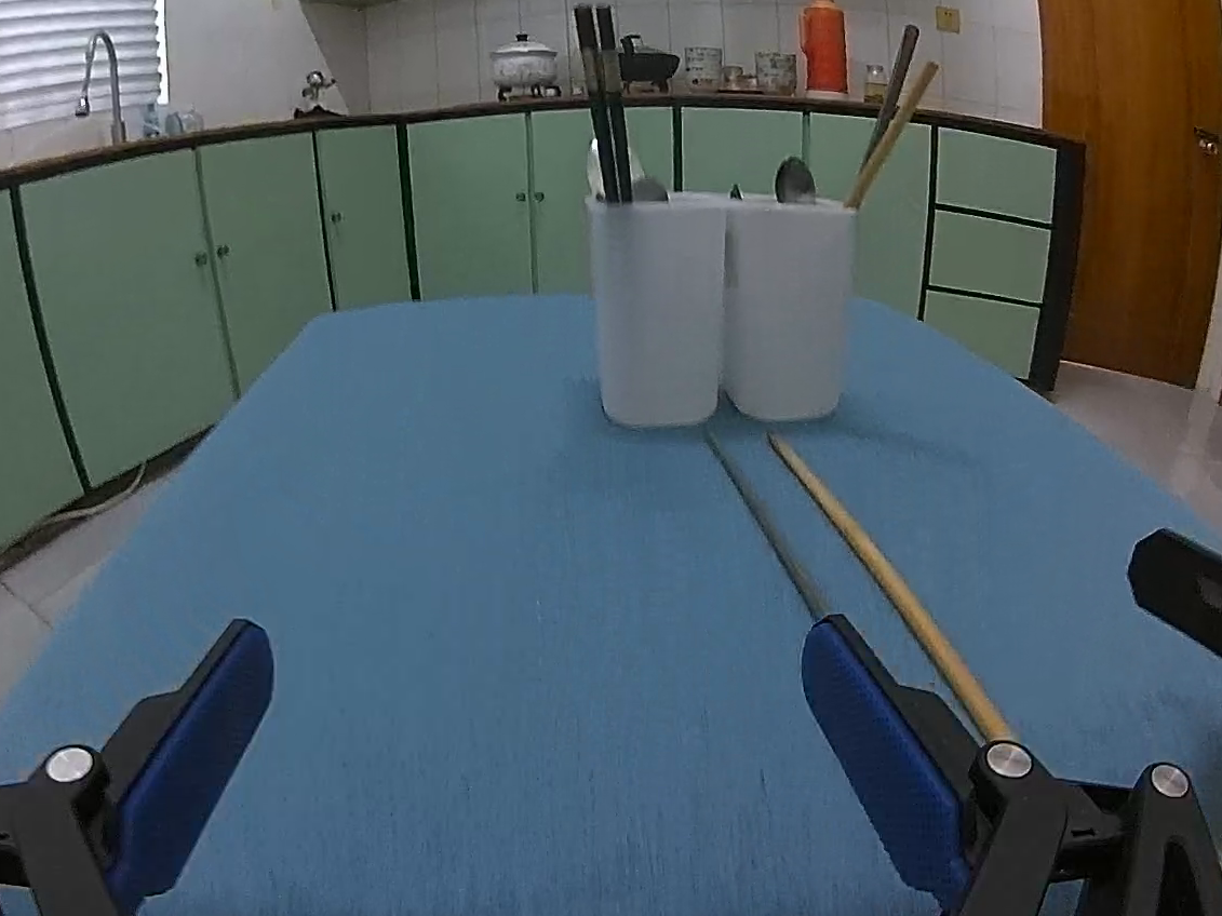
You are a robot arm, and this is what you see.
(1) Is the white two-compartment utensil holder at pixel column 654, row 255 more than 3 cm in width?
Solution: yes
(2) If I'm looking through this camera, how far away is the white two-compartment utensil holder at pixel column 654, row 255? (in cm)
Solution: 32.3
